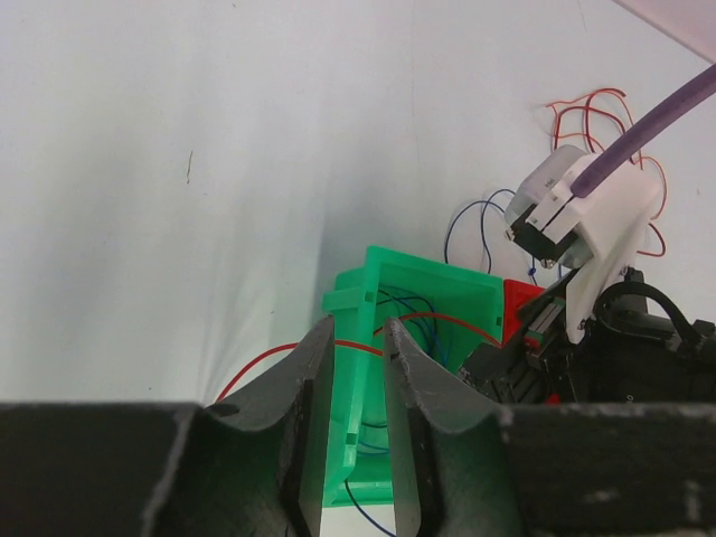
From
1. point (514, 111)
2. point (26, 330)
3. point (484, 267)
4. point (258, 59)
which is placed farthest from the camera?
point (514, 111)

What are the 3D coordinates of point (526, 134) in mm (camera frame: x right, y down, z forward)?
(190, -149, 482)

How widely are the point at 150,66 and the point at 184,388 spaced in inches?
9.10

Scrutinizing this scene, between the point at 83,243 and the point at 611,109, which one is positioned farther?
the point at 611,109

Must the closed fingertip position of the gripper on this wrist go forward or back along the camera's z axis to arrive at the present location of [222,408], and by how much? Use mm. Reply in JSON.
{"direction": "back", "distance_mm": 76}

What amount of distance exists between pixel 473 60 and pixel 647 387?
38.5 centimetres

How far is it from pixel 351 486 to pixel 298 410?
0.788 feet

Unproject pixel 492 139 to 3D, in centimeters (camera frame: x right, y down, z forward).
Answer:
(14.5, -13.6, 45.7)

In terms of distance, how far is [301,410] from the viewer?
8.7 cm

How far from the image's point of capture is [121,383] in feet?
0.92

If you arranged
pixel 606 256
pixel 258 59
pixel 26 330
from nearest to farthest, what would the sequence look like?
pixel 606 256
pixel 26 330
pixel 258 59

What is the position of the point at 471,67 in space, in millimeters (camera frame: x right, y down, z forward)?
(123, -213, 459)

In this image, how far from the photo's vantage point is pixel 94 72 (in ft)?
0.98

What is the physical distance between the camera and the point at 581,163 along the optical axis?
175 millimetres

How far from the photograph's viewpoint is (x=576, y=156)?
0.590ft

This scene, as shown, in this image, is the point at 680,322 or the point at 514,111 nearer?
the point at 680,322

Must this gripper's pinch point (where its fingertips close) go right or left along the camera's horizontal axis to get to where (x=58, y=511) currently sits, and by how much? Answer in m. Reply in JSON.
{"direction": "left", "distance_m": 0.018}

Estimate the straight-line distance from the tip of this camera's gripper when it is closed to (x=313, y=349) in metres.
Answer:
0.04

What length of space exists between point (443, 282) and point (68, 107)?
284mm

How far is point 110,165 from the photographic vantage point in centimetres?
29.5

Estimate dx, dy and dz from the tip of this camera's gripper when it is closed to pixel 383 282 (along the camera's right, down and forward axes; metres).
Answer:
(0.024, -0.006, 0.209)

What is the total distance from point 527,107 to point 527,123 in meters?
0.02

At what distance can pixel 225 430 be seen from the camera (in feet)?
0.14

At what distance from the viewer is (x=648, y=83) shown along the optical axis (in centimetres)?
60.7

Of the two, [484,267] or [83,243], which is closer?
[83,243]

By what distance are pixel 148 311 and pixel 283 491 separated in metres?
0.26

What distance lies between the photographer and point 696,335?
0.18 meters
